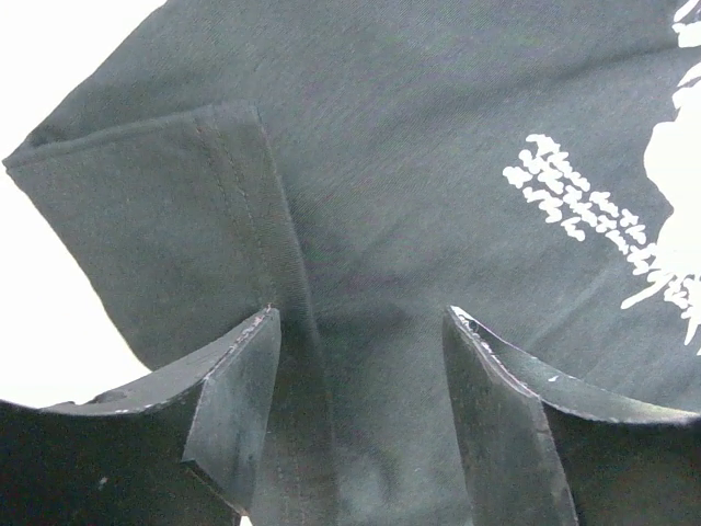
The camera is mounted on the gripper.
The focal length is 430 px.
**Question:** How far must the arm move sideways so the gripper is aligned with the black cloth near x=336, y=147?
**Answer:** 0.9 cm left or so.

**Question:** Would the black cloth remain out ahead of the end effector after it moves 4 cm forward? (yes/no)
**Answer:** Yes

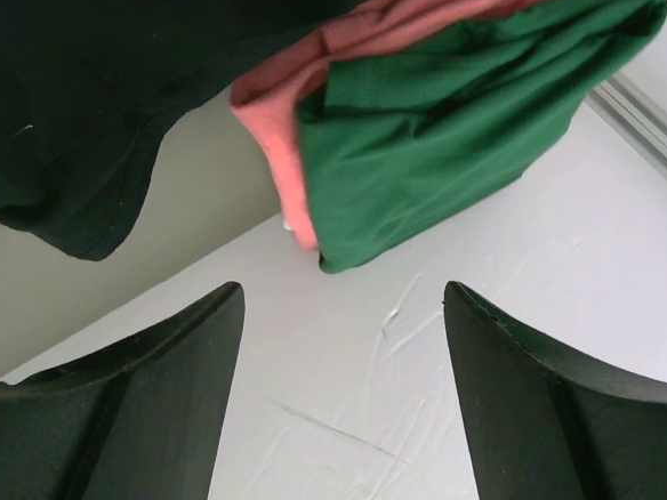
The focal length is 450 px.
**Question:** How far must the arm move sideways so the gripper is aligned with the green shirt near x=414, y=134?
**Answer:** 3.2 cm right or so.

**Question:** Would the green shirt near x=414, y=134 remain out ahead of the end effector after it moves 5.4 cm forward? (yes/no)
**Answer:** Yes

